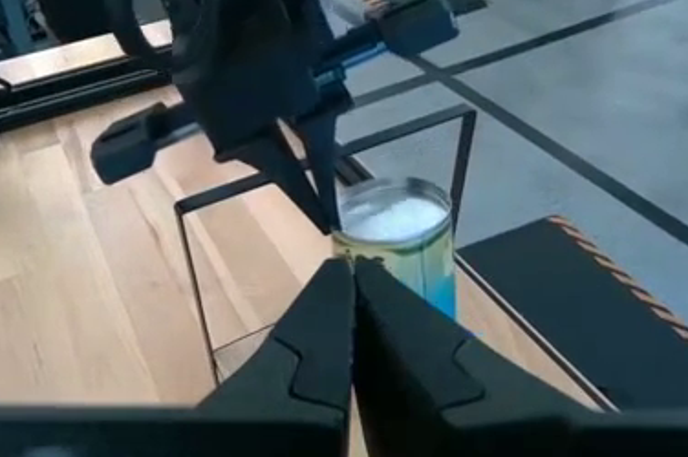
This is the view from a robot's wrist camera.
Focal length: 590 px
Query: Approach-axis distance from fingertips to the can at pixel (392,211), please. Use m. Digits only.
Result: 0.209
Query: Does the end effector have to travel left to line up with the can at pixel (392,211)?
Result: No.
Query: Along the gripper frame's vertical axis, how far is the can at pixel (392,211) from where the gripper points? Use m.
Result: 0.071 down
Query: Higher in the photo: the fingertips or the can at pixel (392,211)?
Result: The can at pixel (392,211).
